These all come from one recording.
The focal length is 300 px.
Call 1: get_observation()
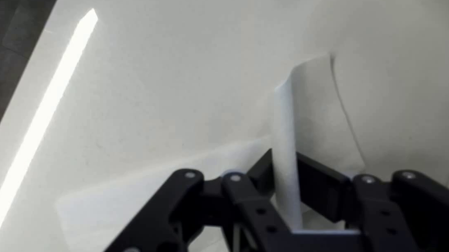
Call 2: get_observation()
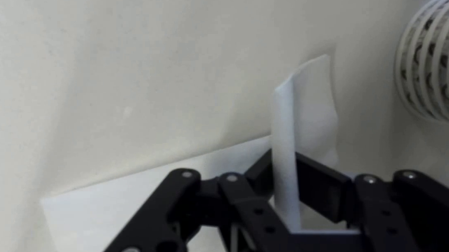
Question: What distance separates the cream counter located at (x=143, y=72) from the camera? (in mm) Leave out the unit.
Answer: 166

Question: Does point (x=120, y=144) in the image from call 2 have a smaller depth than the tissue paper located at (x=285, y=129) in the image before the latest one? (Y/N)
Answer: N.

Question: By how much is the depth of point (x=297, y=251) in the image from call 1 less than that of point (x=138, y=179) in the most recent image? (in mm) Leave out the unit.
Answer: 100

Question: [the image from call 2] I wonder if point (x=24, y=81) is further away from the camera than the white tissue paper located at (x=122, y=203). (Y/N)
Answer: N.

